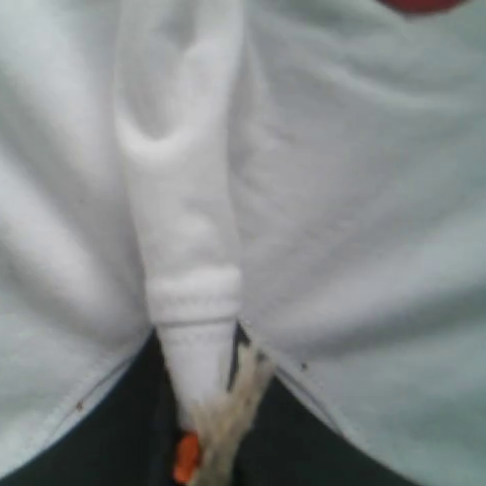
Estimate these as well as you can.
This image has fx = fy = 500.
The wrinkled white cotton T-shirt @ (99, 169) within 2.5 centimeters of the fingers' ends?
no

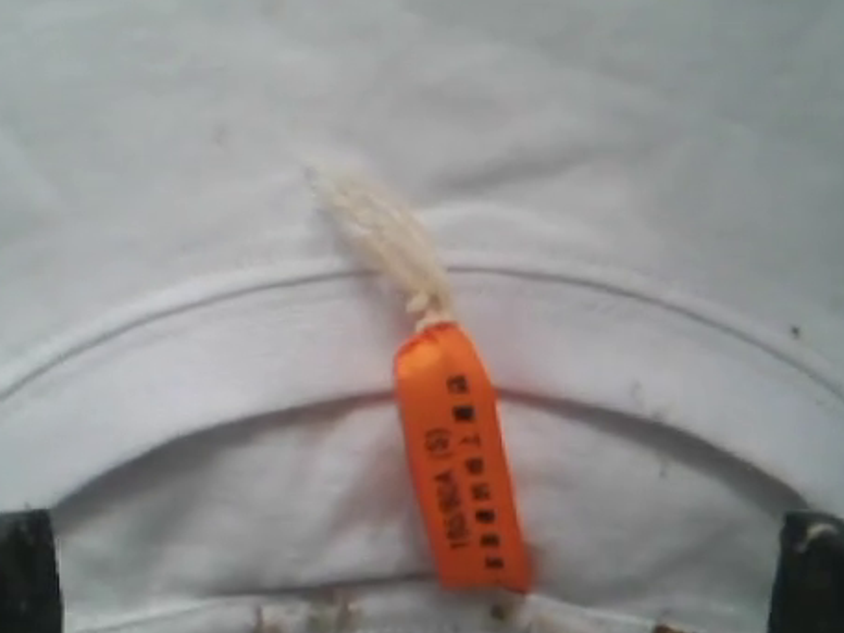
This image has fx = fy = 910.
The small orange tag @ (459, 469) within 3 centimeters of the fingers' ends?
yes

